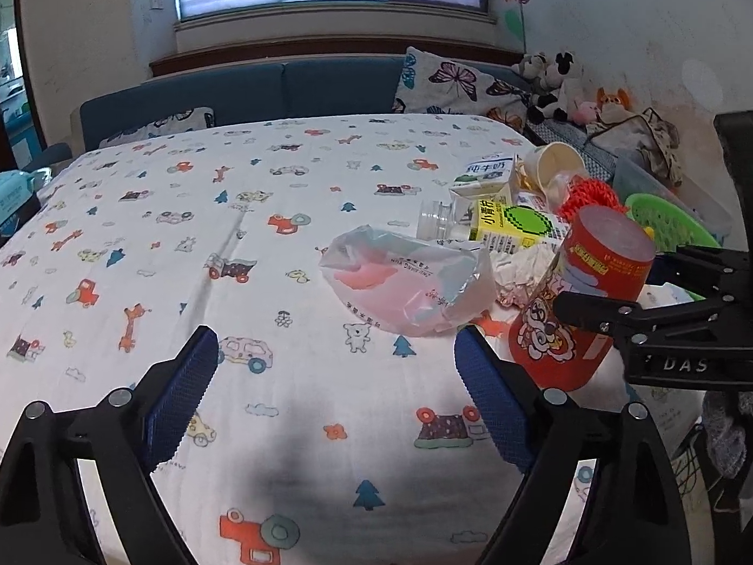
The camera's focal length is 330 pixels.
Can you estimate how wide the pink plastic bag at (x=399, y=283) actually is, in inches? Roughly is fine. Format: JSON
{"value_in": 3}
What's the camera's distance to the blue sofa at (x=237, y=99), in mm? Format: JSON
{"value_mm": 1284}
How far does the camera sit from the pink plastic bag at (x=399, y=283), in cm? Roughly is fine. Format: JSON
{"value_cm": 23}
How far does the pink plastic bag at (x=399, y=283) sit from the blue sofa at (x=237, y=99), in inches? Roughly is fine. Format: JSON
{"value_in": 51}
